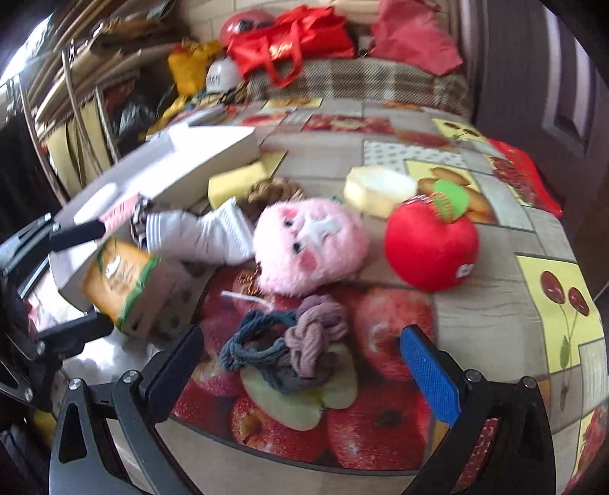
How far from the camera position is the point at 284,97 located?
25.15 inches

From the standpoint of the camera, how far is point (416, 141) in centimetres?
30.5

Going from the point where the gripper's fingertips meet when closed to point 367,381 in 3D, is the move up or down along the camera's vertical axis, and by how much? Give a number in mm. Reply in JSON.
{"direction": "down", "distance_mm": 30}

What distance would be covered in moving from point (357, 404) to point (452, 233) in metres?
0.11

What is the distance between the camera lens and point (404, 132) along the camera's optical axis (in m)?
0.33

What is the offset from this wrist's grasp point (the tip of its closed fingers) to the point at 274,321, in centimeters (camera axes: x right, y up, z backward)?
(-1.6, 0.2, 0.4)

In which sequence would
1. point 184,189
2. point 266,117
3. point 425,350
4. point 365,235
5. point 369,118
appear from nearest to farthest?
point 425,350
point 365,235
point 184,189
point 369,118
point 266,117

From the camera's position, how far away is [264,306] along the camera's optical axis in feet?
0.48

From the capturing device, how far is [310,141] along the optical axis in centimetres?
31.8

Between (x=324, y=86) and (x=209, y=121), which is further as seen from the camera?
(x=324, y=86)

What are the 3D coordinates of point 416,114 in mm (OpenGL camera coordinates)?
(258, 325, -411)

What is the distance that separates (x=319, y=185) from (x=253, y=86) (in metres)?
0.67

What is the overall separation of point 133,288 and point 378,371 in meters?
0.15

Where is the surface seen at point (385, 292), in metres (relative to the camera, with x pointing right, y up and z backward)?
(0.055, -0.022, -0.146)

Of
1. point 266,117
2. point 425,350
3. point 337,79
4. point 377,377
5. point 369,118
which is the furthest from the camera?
point 337,79

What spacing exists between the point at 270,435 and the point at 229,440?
0.079 feet

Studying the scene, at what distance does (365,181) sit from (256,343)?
6.14 inches

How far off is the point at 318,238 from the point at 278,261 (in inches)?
1.02

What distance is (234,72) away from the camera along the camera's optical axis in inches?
26.22

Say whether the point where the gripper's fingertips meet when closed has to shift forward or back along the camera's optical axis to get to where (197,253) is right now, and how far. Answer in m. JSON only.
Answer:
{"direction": "forward", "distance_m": 0.023}

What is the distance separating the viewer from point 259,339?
0.412ft

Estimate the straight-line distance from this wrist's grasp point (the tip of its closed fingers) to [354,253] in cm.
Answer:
5.0

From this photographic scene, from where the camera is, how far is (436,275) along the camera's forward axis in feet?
0.41

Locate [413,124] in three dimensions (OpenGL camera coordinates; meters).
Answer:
(0.214, 0.256, -0.362)

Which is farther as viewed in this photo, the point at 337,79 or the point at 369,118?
the point at 337,79

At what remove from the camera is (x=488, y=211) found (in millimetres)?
190

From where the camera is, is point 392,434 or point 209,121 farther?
point 209,121
